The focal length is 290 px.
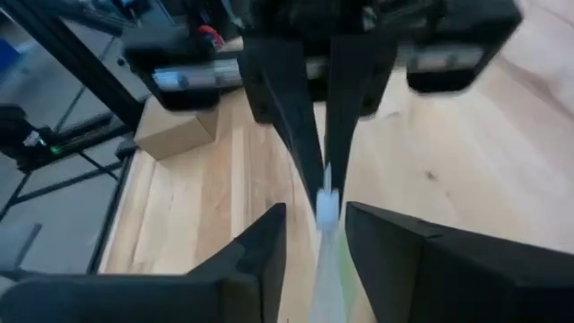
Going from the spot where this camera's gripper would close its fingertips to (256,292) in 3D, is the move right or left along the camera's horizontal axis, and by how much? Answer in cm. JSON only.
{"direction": "left", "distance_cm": 1.7}

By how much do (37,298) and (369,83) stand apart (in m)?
0.139

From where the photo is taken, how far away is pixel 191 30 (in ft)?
0.453

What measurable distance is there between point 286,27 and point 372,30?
4.1 cm

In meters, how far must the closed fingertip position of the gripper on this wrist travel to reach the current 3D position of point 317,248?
0.181

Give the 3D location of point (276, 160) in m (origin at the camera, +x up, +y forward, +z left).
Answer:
(0.004, 0.367, 0.015)

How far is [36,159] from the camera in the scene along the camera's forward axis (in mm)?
563

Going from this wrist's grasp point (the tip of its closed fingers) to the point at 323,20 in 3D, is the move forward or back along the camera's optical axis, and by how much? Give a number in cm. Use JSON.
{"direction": "forward", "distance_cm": 2.6}

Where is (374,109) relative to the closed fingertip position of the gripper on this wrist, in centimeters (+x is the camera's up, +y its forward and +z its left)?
(4.8, 5.1, -3.7)

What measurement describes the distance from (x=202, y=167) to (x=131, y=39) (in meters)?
0.286

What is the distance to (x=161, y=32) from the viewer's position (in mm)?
135

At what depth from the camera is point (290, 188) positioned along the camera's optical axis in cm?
33.3

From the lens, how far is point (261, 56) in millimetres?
126

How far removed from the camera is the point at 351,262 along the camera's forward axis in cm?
25.9

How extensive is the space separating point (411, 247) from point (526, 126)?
0.975 feet

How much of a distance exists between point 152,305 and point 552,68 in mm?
423

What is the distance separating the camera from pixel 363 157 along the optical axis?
1.061ft

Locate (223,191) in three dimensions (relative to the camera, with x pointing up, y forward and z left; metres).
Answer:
(-0.036, 0.366, 0.082)

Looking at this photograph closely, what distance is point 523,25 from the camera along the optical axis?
362mm

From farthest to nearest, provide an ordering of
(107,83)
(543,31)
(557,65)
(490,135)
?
(107,83) → (543,31) → (557,65) → (490,135)

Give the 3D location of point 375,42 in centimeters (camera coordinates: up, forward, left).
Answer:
(5.1, 12.3, -3.7)

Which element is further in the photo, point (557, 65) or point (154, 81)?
point (557, 65)

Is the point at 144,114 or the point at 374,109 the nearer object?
the point at 374,109

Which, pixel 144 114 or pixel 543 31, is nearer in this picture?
pixel 543 31

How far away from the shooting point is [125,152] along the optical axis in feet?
1.618

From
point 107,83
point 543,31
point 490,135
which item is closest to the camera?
point 490,135

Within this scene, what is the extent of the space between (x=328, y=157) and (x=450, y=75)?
101 mm
